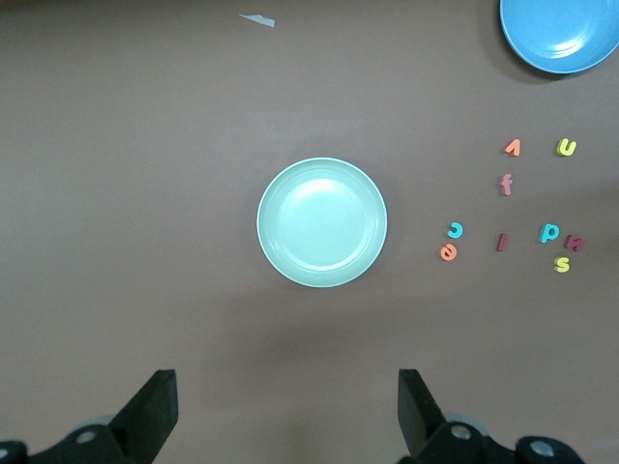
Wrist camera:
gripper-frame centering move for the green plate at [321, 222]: 2.4 centimeters right; 4.6 centimeters up
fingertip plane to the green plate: 42.9 centimeters
